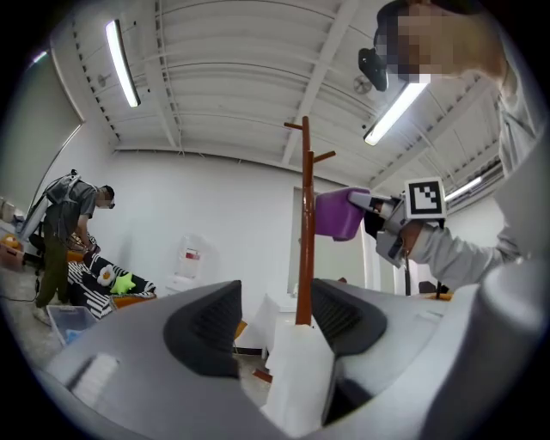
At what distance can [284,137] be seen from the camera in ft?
5.609

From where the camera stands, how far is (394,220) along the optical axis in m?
0.179

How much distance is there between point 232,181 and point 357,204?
1.899m

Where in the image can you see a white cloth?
[296,378]

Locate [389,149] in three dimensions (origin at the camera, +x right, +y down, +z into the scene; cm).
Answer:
(179.6, -111.1, 154.1)

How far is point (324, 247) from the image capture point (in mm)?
1896

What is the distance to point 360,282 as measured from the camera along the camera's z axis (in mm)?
1849

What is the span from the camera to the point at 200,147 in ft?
5.827

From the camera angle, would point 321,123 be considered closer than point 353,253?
Yes

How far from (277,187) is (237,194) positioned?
0.623 meters

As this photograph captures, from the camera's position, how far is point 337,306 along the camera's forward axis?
0.217 feet

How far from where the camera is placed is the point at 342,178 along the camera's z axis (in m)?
2.184

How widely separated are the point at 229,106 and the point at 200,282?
2.200 metres

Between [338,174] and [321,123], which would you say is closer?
[321,123]

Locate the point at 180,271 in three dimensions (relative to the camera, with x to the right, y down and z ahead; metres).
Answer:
(-0.992, 0.544, 1.098)

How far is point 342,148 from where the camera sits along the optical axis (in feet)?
5.666

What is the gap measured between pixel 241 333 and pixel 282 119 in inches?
94.94

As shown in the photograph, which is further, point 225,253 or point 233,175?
point 233,175
